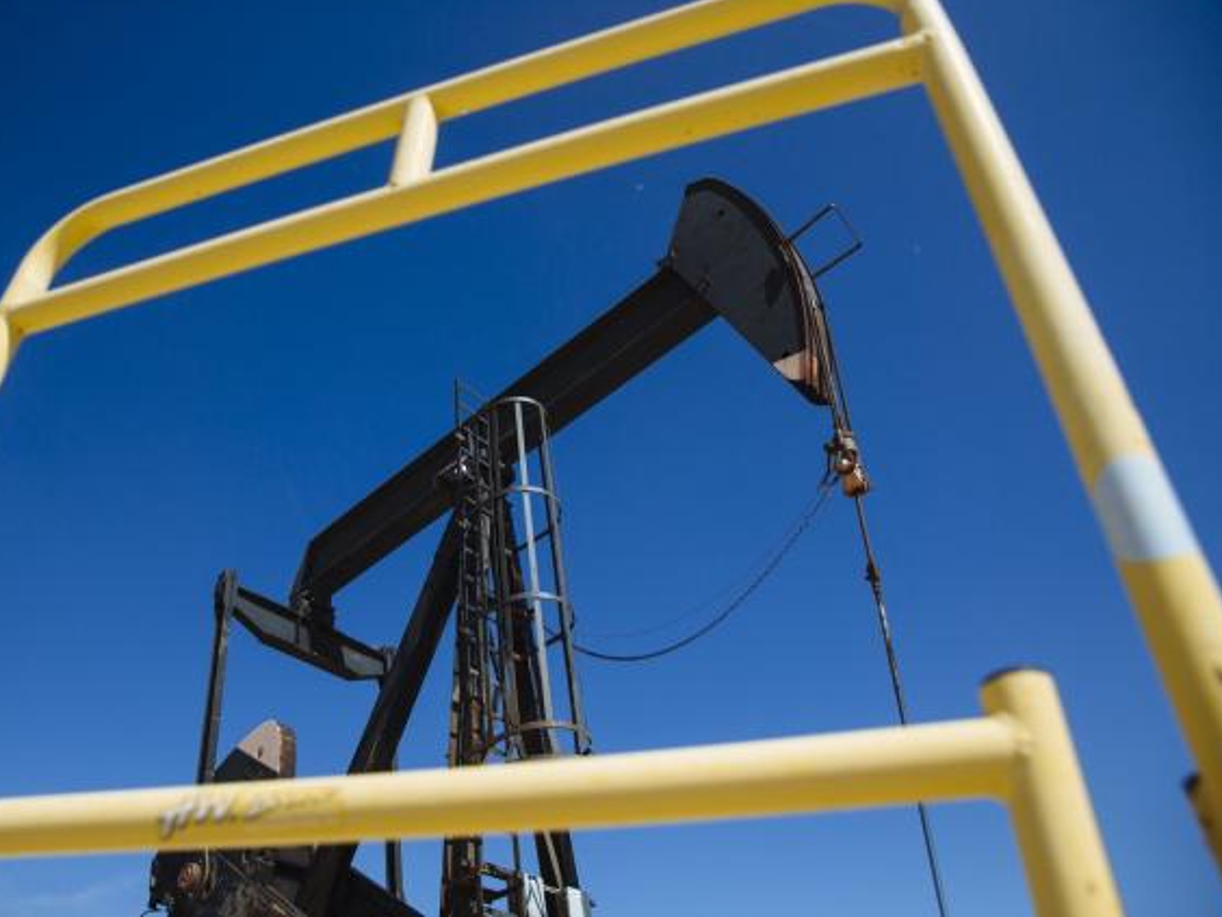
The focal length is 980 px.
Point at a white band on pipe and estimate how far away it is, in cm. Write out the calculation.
Pixel: (1142, 510)
Edge pixels: (1112, 462), (1168, 558)
Span in pixels = sqrt((1168 - 1112)^2 + (558 - 462)^2) = 111 px
Real span ≈ 5.4 cm
Distance from the camera = focal length * real span / span in pixels = 980 * 5.4 / 111 = 47.7 cm
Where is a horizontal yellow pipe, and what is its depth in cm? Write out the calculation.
Pixel: (488, 178)
Edge pixels: (7, 315), (924, 48)
Span in pixels = sqrt((924 - 7)^2 + (315 - 48)^2) = 955 px
Real span ≈ 77.2 cm
Distance from the camera = focal length * real span / span in pixels = 980 * 77.2 / 955 = 79.2 cm
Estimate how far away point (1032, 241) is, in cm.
55.6
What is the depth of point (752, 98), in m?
0.73
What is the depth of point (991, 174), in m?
0.59
